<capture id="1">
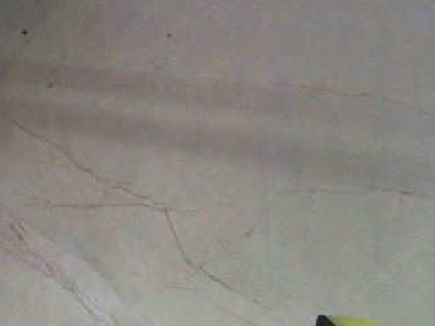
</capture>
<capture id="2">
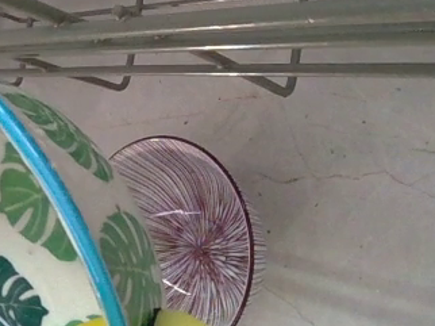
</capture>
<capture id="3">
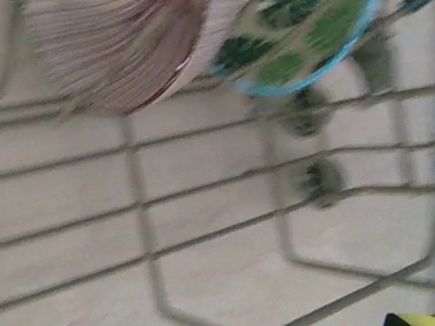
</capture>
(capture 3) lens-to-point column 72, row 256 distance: 27.1 cm
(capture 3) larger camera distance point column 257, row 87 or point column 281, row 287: point column 281, row 287
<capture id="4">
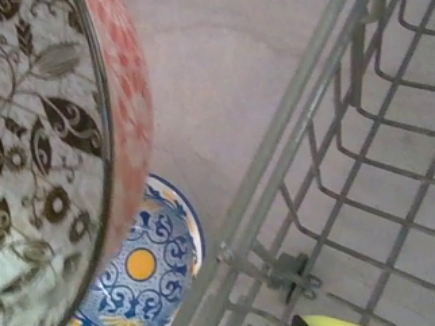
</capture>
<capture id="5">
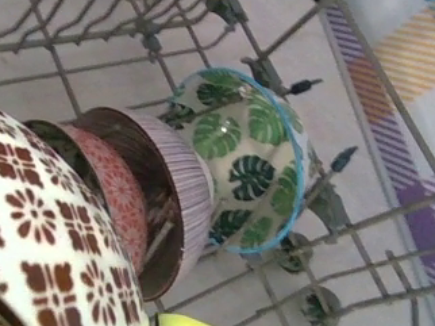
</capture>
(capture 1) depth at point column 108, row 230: 15.1 cm
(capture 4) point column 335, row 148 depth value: 40.0 cm
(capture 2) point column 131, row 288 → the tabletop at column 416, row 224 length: 20.8 cm
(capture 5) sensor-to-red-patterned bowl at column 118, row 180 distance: 26.1 cm
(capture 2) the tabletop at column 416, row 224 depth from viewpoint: 26.0 cm
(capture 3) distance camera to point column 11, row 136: 25.3 cm
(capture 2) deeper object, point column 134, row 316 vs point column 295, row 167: point column 295, row 167
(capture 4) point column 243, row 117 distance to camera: 42.1 cm
